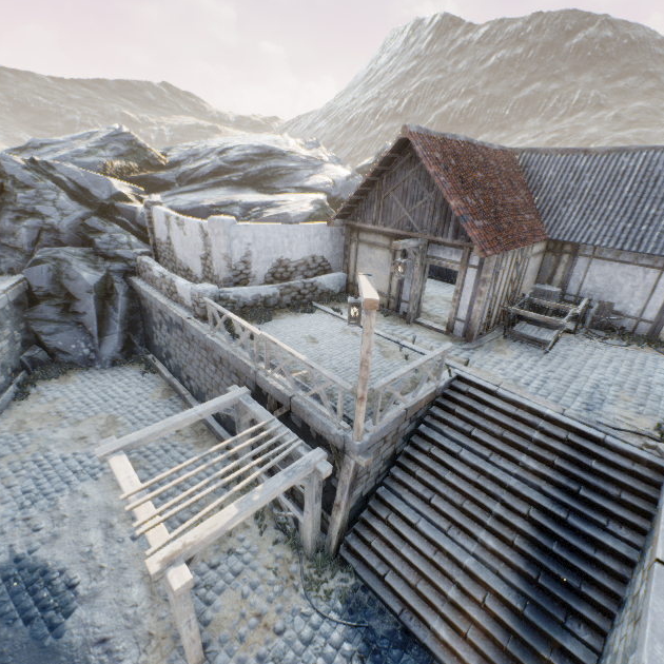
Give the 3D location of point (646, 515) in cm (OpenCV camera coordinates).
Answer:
(583, 341, 619)

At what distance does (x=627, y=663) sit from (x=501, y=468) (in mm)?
3465

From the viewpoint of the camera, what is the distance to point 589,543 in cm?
629

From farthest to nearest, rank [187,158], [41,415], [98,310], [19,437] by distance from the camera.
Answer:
1. [187,158]
2. [98,310]
3. [41,415]
4. [19,437]

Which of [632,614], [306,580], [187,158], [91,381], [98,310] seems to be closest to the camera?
[632,614]

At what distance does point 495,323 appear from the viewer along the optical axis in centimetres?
1189

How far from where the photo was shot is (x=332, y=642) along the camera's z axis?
6389mm

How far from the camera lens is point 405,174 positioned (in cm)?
1061

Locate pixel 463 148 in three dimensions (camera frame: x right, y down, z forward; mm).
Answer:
(4370, -6123, 11237)

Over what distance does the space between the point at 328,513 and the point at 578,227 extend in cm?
1254

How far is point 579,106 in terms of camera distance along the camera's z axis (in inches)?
2853

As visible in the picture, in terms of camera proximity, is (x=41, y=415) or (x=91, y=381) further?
(x=91, y=381)

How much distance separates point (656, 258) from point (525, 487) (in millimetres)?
9381

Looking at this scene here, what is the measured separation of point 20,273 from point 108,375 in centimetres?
596

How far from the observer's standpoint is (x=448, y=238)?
1012cm

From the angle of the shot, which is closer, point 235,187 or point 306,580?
point 306,580

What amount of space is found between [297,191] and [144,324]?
1344 cm

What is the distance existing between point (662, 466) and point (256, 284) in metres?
11.7

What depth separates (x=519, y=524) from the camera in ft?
22.2

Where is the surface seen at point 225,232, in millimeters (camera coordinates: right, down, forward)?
(-3470, -3233, 10988)

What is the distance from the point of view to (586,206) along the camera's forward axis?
12009 millimetres

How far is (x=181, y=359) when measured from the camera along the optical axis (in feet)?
41.8

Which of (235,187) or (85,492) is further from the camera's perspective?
(235,187)
